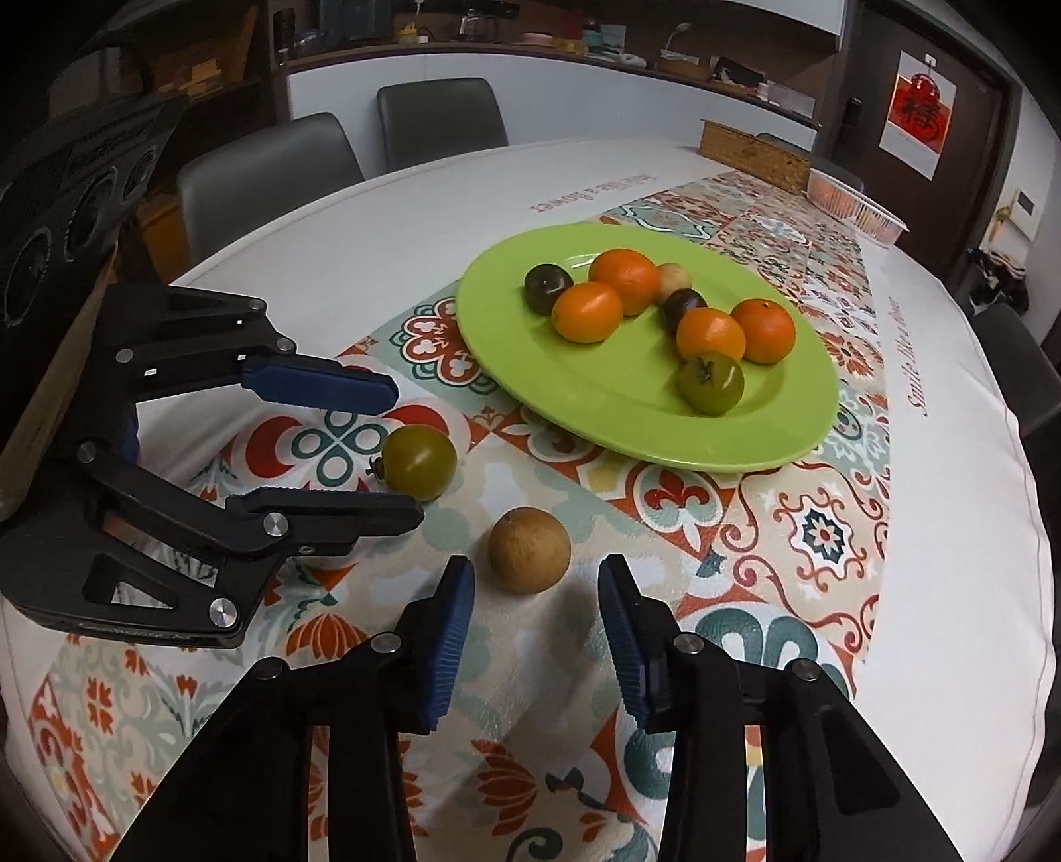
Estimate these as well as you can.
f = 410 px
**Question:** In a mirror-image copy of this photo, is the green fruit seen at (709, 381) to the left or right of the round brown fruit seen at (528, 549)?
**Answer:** left

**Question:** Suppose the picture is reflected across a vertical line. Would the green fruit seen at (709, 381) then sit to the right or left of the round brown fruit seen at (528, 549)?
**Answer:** left

